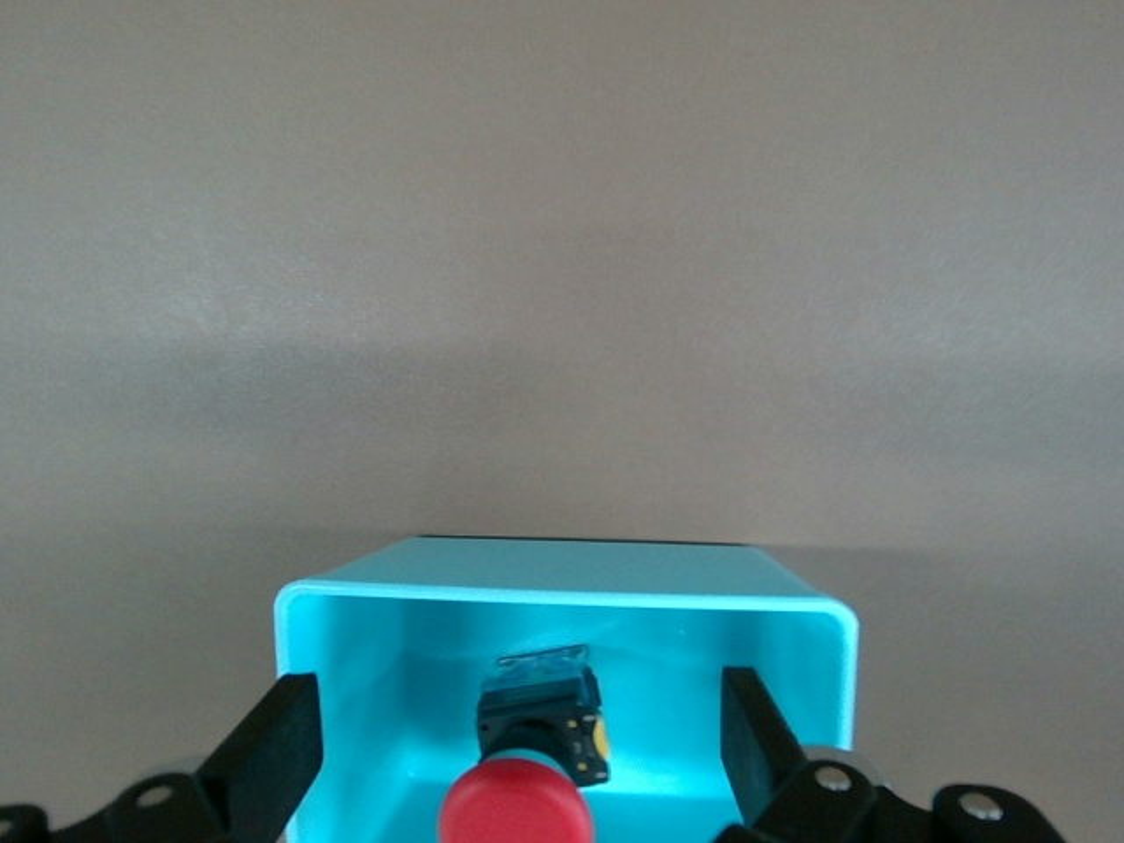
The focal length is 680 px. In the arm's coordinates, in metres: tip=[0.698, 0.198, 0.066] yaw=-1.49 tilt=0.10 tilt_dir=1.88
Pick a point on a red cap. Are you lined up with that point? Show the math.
Red cap: pixel (513, 808)
Spot straight below the gripper: (559, 584)
Error right in the picture ≈ -0.002 m
Error up in the picture ≈ -0.026 m
Picture right, in the arm's axes = (cos(yaw), sin(yaw)) = (cos(-1.49), sin(-1.49)) = (0.081, -0.997)
Picture up, in the arm's axes = (-sin(yaw), cos(yaw)) = (0.997, 0.081)
Move = error right × picture right + error up × picture up = -0.002 × (0.081, -0.997) + (-0.026) × (0.997, 0.081) = (-0.026, 0.000) m
Goal = tip + move = (0.698, 0.198) + (-0.026, 0.000) = (0.672, 0.198) m
Length of the move = √((-0.026)² + 0.000²) = 0.026 m
Lined up (within 0.02 m)? 0.026 ≥ 0.02, so no
